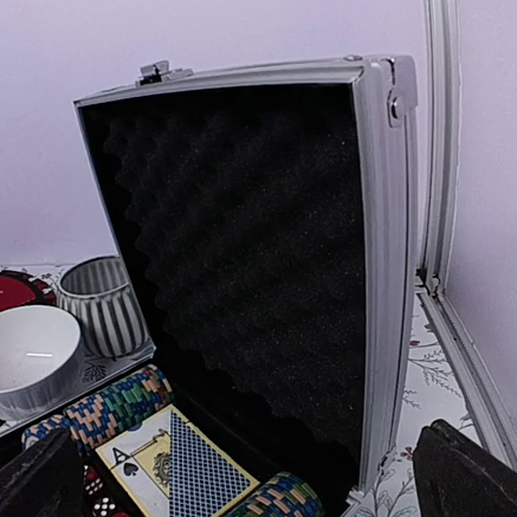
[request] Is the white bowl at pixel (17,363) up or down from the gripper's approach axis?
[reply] down
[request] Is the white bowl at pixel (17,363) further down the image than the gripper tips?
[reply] no
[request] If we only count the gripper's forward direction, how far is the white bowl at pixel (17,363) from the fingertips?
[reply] about 0.176 metres
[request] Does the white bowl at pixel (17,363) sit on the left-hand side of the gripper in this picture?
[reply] yes
